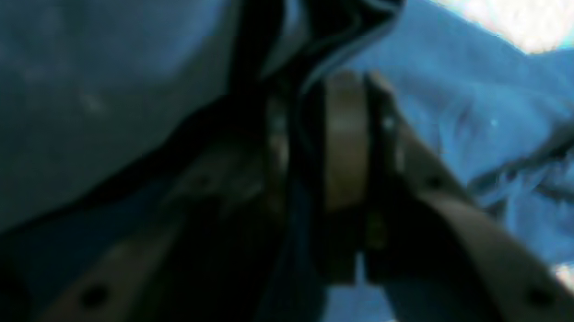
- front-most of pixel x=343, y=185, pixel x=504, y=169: pixel x=343, y=185
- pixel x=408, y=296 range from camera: 9.1 centimeters
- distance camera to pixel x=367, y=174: 9.8 centimeters
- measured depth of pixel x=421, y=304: 8.6 centimeters
